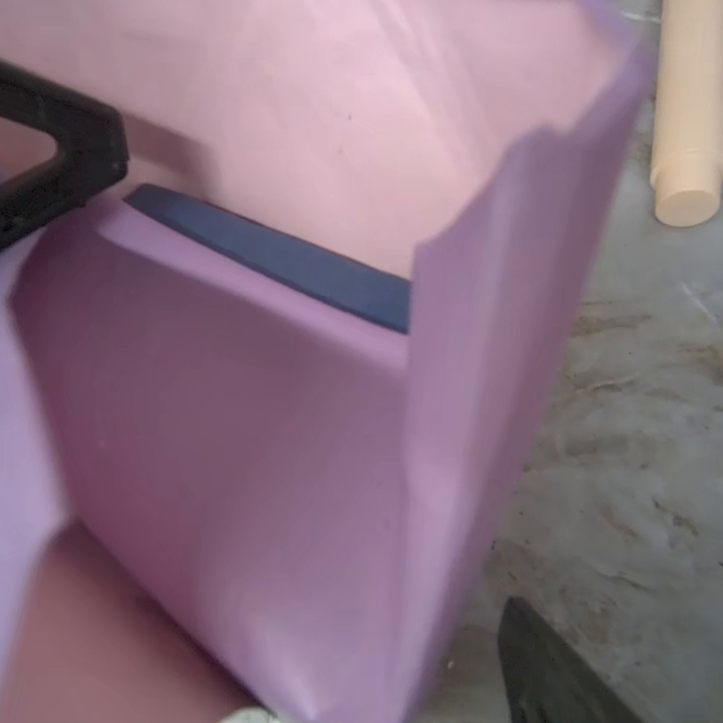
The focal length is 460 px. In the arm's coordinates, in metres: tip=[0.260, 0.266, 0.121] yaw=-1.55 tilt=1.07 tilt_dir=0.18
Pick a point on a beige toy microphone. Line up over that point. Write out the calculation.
Beige toy microphone: pixel (695, 6)
Where the gripper would land: (392, 649)
Gap right in the picture: about 0.201 m
Gap up in the picture: about 0.285 m
Picture right, in the arm's axes = (cos(yaw), sin(yaw)) = (cos(-1.55), sin(-1.55)) = (0.021, -1.000)
Picture up, in the arm's axes = (-sin(yaw), cos(yaw)) = (1.000, 0.021)
Move = gap right * picture right + gap up * picture up = 0.201 * (0.021, -1.000) + 0.285 * (1.000, 0.021) = (0.289, -0.195) m
New position = tip + move = (0.260, 0.266) + (0.289, -0.195) = (0.549, 0.071) m
Distance to move = sqrt(0.289^2 + (-0.195)^2) = 0.349 m
Lined up already (within 0.02 m)? 0.349 >= 0.02, so no
